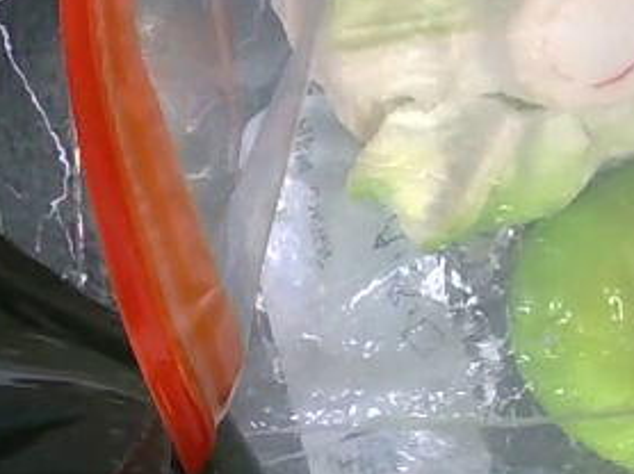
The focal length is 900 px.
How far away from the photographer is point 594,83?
0.193 metres

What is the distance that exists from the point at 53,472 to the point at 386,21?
0.357ft

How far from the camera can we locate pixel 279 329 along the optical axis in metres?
0.271

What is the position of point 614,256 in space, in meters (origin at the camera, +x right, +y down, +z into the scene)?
(0.068, 0.005, 0.217)

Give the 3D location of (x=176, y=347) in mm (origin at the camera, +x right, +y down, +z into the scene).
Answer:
(-20, 15, 122)

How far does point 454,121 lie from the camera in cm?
20.1

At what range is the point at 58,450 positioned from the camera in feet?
0.480

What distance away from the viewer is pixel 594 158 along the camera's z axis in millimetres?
204

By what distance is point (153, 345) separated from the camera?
0.121 meters

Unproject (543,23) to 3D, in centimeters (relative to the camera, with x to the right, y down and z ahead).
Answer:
(4.4, -4.2, 18.6)

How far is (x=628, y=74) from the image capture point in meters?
0.194

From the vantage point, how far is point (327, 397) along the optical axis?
283 mm

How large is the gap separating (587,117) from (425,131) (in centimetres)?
3.3

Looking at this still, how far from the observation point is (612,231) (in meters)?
0.216

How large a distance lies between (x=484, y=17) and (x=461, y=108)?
21 millimetres

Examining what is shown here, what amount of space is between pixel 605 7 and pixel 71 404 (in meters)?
0.128
